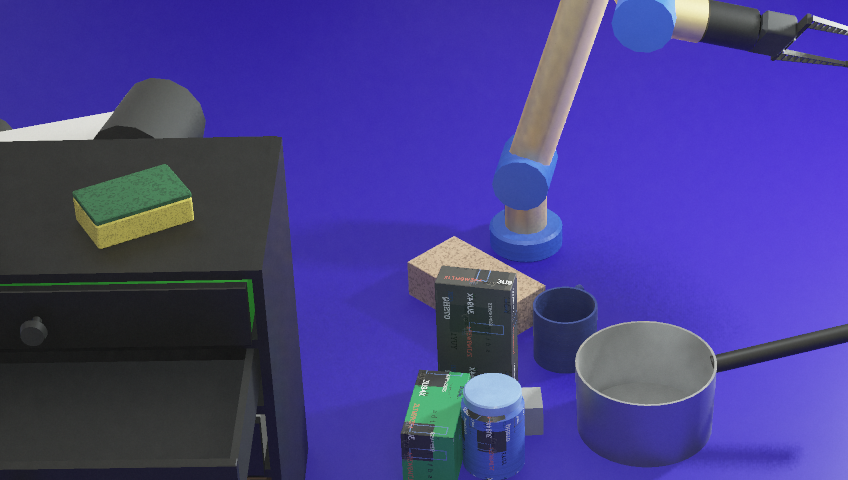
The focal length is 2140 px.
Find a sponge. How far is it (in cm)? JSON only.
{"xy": [133, 206], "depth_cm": 219.7}
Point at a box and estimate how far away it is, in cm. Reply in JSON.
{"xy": [476, 321], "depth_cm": 260.4}
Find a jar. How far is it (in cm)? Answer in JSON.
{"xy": [493, 426], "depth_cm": 249.8}
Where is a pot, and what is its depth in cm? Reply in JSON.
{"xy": [658, 378], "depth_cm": 268.6}
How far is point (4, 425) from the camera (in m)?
2.233
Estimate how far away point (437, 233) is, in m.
3.002
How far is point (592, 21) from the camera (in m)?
2.735
